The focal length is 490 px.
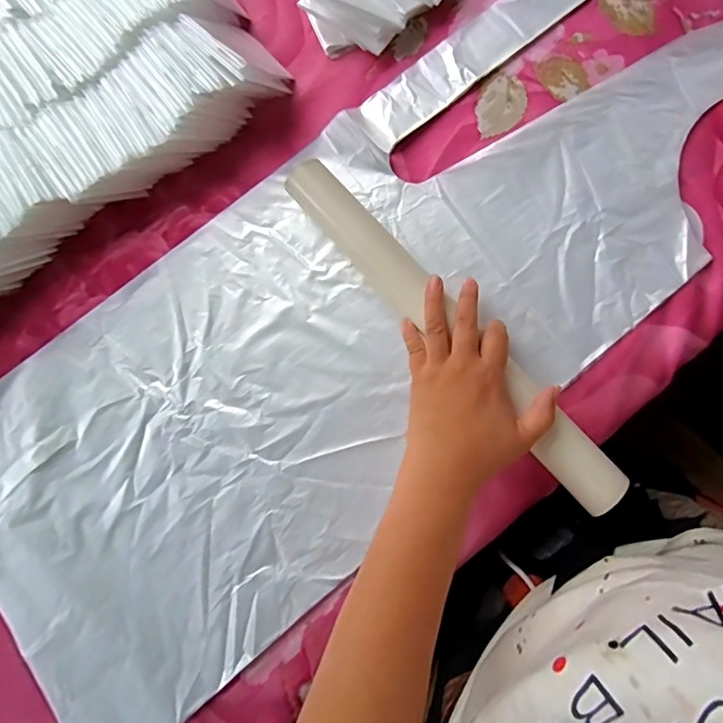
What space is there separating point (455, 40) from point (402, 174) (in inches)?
5.56

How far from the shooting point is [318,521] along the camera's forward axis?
1.400 ft

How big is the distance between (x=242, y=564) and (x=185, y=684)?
92mm

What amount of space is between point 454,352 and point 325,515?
17.3 centimetres

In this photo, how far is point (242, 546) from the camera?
17.24 inches

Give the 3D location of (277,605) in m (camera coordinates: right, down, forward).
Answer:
(-0.058, 0.182, 0.429)

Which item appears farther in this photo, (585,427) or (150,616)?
(150,616)

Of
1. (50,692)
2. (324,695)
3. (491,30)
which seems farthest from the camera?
(50,692)

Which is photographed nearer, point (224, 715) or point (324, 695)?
point (324, 695)

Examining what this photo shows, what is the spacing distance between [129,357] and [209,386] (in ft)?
0.245

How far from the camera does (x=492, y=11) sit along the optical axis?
1.339ft

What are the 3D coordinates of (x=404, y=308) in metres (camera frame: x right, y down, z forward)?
(0.038, -0.046, 0.404)

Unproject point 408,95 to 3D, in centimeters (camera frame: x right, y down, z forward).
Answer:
(4.5, -24.8, 42.3)

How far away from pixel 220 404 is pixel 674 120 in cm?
47.0

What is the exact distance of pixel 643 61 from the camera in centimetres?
37.6

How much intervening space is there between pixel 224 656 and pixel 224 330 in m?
0.251

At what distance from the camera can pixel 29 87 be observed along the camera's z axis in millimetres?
447

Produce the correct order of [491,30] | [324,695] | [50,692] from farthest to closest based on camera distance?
1. [50,692]
2. [491,30]
3. [324,695]

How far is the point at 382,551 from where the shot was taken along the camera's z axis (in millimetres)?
321

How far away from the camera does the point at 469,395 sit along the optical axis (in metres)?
0.342

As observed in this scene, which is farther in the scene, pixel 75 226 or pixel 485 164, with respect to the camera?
pixel 75 226

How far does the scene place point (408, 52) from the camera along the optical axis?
42.7cm

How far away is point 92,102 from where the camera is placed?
0.434m
